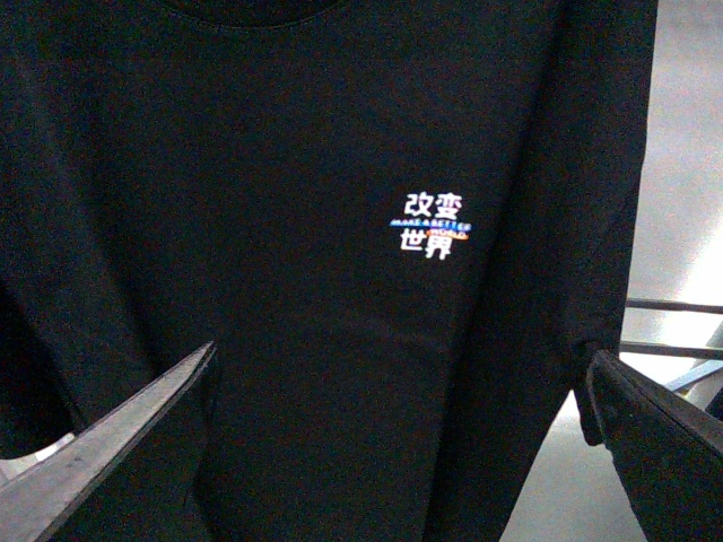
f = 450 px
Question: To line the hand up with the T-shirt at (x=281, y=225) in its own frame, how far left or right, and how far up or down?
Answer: Left 5.9 cm, down 4.5 cm

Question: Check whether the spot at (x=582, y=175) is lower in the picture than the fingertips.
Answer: No

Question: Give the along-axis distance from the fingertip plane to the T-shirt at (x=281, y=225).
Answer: About 18.1 cm

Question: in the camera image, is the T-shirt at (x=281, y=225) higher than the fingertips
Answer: Yes

